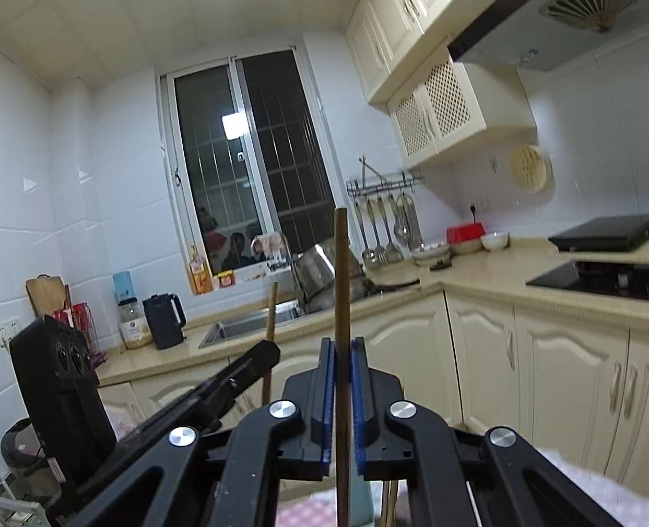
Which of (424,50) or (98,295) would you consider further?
(98,295)

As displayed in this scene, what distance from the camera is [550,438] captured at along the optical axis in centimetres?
70.5

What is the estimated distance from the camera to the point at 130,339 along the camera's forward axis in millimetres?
1379

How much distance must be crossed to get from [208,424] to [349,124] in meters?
1.821

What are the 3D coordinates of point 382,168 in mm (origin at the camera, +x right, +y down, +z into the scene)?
(327, -541, 1754)

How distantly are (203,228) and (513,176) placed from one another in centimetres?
162.2

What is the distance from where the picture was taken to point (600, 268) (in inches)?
24.88

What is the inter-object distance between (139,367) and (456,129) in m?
1.615

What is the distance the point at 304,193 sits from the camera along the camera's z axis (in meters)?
1.782

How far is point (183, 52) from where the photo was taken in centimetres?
154.7

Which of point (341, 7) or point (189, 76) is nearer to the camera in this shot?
point (341, 7)

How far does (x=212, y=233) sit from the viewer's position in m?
1.700

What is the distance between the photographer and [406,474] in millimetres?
62

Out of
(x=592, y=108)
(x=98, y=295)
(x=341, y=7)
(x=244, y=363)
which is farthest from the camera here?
(x=341, y=7)

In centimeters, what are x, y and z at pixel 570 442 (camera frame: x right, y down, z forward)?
(69.4, 51.5, 61.0)

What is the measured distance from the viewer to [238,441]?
63 mm

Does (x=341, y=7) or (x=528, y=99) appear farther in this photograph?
(x=341, y=7)

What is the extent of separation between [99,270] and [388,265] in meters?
1.555

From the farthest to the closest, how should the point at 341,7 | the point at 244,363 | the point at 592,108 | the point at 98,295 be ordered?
the point at 341,7 > the point at 98,295 > the point at 592,108 > the point at 244,363

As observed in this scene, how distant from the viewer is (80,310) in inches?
46.15

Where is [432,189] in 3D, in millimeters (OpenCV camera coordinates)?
(634, -444, 1808)

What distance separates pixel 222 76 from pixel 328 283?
4.660ft

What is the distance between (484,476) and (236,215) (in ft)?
5.837
